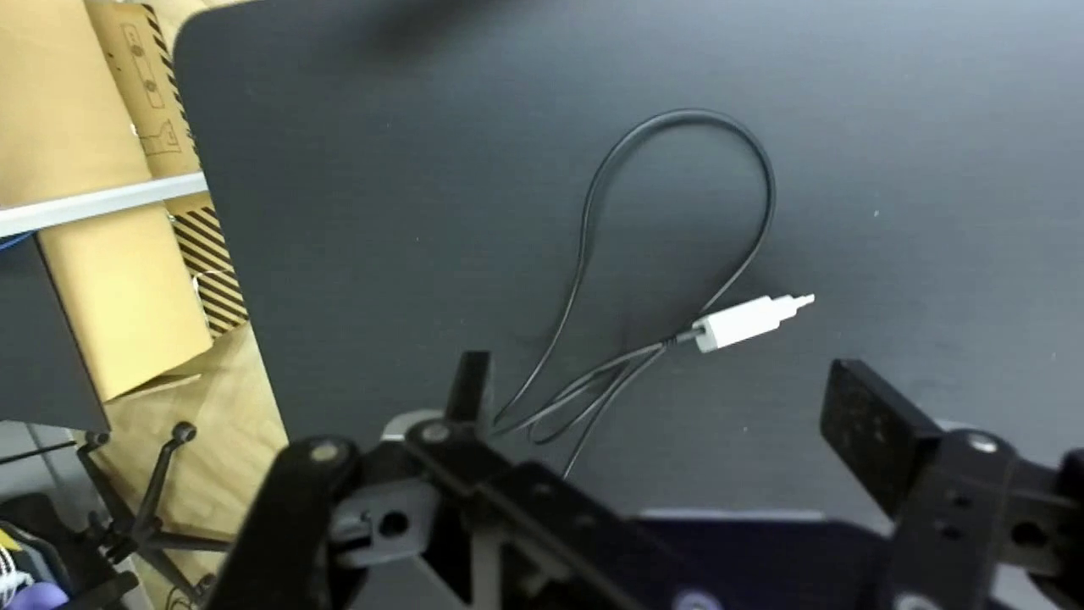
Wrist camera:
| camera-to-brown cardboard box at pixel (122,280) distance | 120 centimetres |
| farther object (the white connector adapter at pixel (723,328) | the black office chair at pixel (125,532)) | The black office chair |
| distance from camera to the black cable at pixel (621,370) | 55 centimetres |
